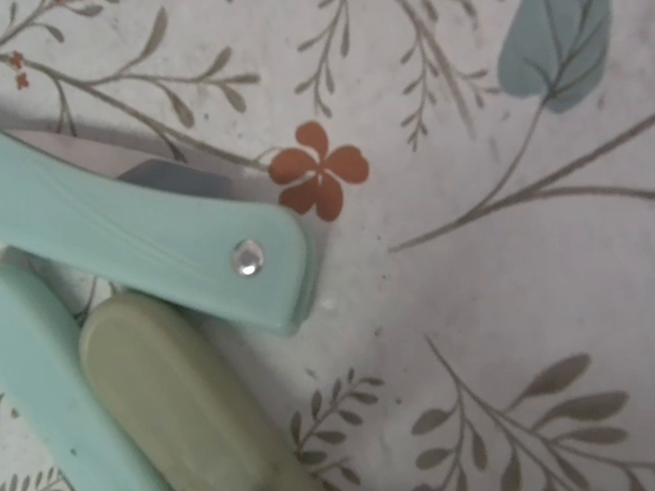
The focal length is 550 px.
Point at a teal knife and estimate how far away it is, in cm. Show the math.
Location: (109, 210)
Edges: (102, 276), (143, 154)
Apparent span = sqrt((143 - 102)**2 + (276 - 154)**2) = 129 px
Real span ~ 2.5 cm
Depth = focal length * real span / apparent span = 550 * 2.5 / 129 = 10.7 cm
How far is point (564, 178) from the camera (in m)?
0.094
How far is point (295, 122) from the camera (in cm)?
11.1
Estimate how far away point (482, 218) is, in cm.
9.9
